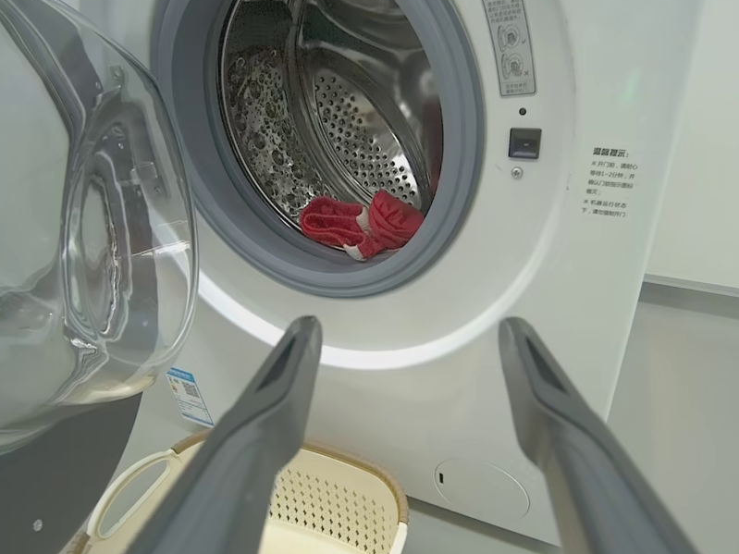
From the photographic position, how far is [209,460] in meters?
0.064

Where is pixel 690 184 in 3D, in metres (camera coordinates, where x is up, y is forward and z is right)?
(0.157, 0.740, 0.543)

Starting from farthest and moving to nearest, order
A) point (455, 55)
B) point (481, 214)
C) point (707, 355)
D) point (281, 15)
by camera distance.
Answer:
point (707, 355) → point (281, 15) → point (481, 214) → point (455, 55)

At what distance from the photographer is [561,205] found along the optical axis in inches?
11.62

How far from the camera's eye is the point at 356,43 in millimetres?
672

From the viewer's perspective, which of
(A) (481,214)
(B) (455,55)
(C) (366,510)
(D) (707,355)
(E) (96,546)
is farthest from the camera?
(D) (707,355)

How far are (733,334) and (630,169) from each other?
2.417 ft

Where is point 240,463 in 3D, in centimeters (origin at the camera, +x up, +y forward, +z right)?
(-2.6, 6.4, -1.8)

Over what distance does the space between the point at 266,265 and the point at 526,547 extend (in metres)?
0.416

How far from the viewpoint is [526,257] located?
33.6cm

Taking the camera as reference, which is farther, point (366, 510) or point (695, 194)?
point (695, 194)

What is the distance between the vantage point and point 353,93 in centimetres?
70.8

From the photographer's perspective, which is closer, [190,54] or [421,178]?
[190,54]

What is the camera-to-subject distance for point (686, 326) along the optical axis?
2.658 ft

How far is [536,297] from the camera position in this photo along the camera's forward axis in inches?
13.05

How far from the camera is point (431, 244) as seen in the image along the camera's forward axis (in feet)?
1.200

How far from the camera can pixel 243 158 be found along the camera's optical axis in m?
0.514

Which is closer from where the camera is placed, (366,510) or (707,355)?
(366,510)

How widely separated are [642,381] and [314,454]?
54.8 centimetres

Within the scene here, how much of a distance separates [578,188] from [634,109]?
54mm

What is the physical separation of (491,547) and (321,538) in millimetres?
190

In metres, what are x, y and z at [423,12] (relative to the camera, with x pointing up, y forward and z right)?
(0.167, 0.286, 0.034)

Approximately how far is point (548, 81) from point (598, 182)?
70mm
